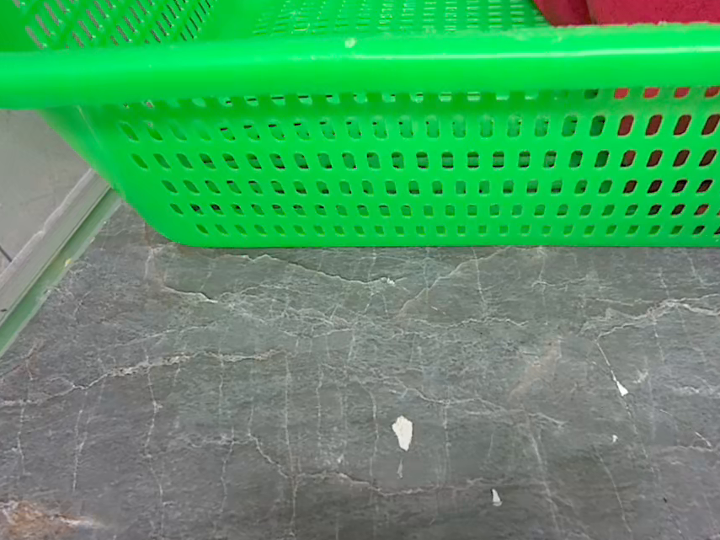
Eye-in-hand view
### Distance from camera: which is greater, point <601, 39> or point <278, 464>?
point <278, 464>

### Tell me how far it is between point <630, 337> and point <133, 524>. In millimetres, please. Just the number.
164

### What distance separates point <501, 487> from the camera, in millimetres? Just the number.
158

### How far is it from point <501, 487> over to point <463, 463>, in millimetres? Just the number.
13

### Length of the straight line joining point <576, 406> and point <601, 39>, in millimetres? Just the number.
102

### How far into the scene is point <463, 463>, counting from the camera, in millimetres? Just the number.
164

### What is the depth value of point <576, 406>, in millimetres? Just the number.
169

